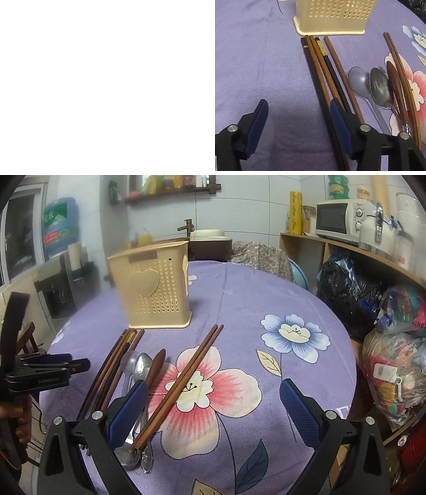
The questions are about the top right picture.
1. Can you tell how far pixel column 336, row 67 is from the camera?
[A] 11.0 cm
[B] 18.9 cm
B
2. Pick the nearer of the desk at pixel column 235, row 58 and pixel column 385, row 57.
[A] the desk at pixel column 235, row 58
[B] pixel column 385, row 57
A
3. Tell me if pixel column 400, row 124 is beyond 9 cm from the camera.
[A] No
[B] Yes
B
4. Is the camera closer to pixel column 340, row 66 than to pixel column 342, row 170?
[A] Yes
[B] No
B
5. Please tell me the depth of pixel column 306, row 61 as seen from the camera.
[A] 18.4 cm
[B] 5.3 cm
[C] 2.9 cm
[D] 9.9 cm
A
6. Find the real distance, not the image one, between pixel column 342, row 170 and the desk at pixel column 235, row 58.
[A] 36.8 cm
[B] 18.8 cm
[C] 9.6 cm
B
